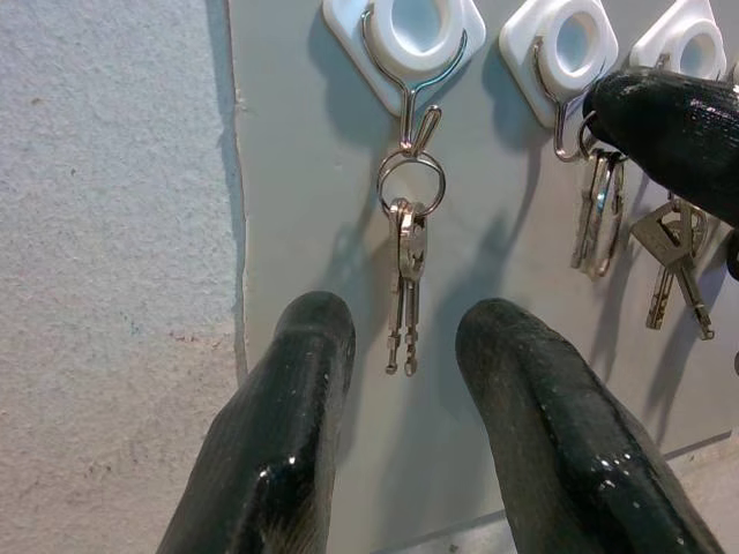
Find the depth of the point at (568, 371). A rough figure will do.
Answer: 7 centimeters
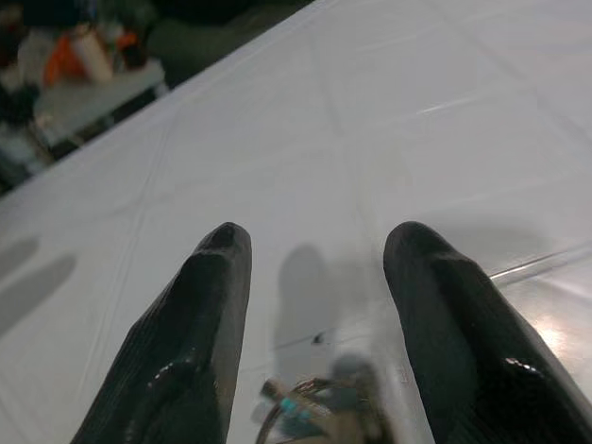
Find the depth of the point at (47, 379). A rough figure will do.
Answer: 14 centimeters
